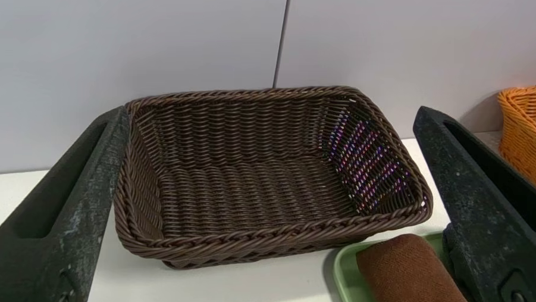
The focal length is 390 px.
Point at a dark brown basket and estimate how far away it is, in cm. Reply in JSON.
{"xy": [269, 173], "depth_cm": 49.4}
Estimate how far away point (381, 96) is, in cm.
51.5
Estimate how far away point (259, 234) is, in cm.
32.7
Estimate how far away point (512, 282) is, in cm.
7.7
